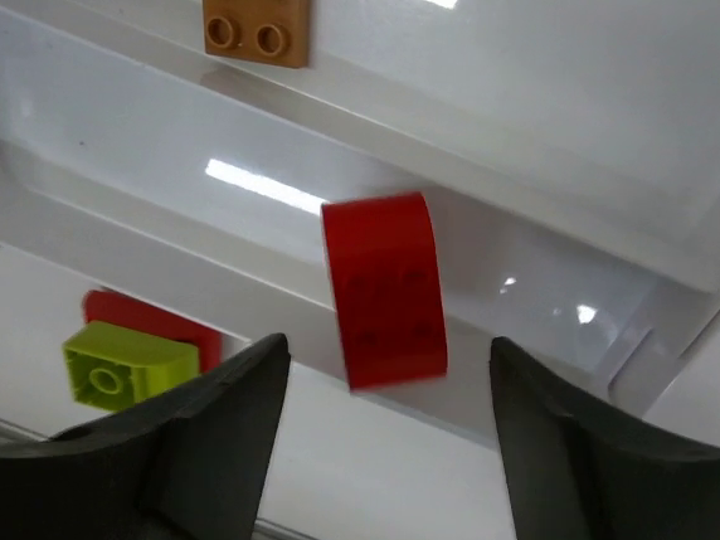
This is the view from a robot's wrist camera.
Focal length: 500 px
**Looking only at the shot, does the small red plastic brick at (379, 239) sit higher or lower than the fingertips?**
higher

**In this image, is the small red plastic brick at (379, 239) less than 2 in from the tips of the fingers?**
yes

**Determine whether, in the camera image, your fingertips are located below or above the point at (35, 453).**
above

